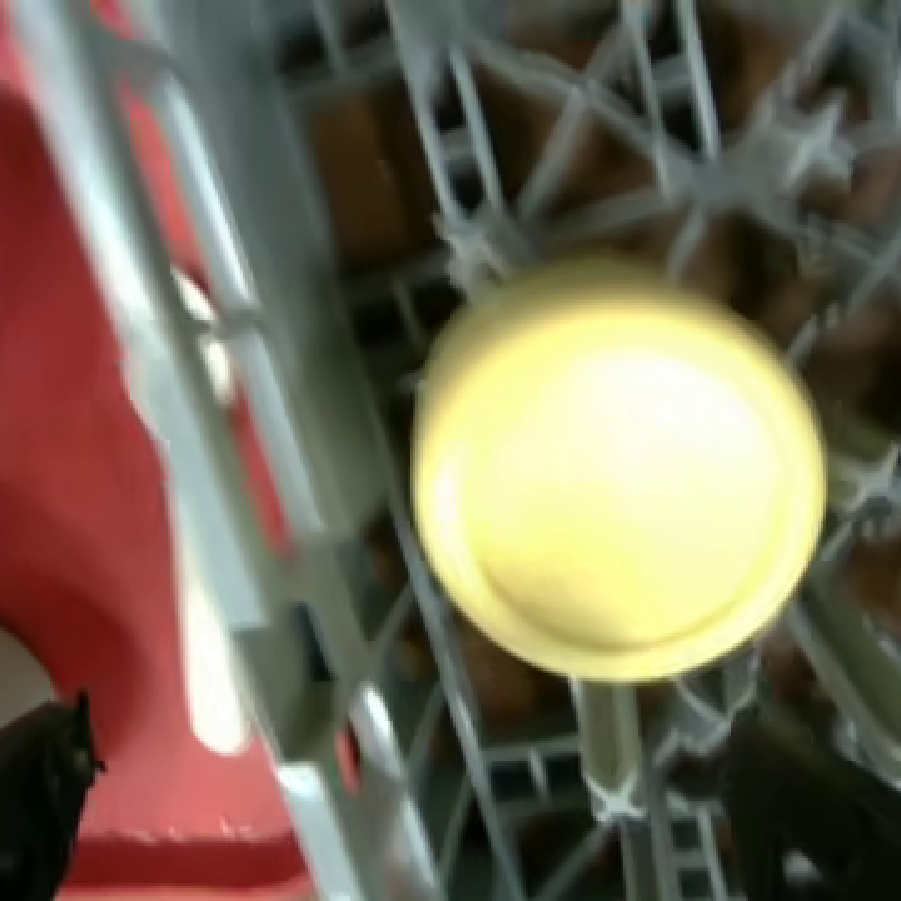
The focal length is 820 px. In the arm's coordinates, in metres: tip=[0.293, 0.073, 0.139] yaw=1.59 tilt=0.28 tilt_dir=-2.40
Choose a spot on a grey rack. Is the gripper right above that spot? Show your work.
Grey rack: pixel (406, 837)
Spot straight below the gripper: (497, 463)
Offset right in the picture ~ -0.012 m
Offset up in the picture ~ -0.072 m
Picture right, in the arm's axes = (cos(yaw), sin(yaw)) = (cos(1.59), sin(1.59)) = (-0.019, 1.000)
Picture up, in the arm's axes = (-sin(yaw), cos(yaw)) = (-1.000, -0.019)
Move = offset right * picture right + offset up * picture up = -0.012 * (-0.019, 1.000) + (-0.072) * (-1.000, -0.019) = (0.072, -0.011) m
New position = tip + move = (0.293, 0.073) + (0.072, -0.011) = (0.365, 0.062) m
Length of the move = sqrt(0.072**2 + (-0.011)**2) = 0.073 m
Lined up (within 0.02 m)? 0.073 >= 0.02, so no
